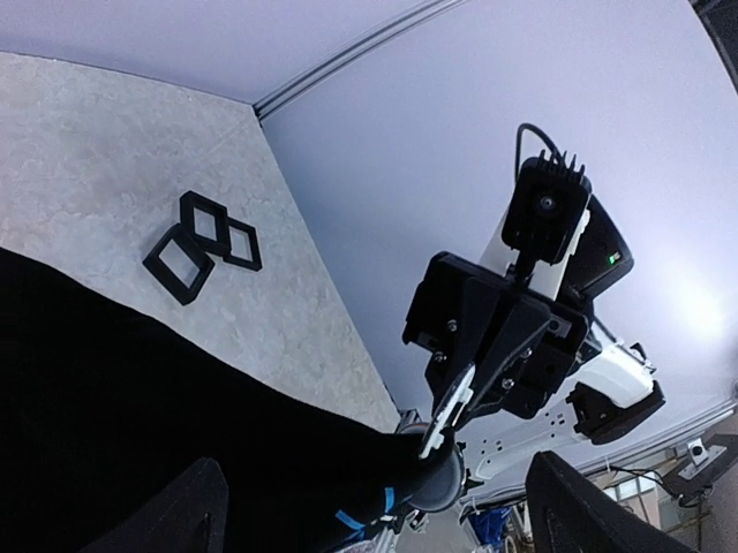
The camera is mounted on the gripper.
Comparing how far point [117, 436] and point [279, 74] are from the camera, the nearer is point [117, 436].
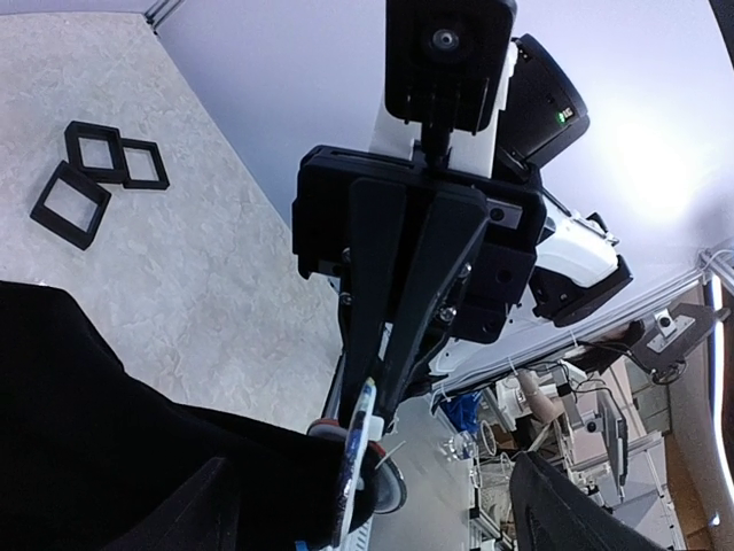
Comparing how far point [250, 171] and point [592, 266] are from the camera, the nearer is point [592, 266].
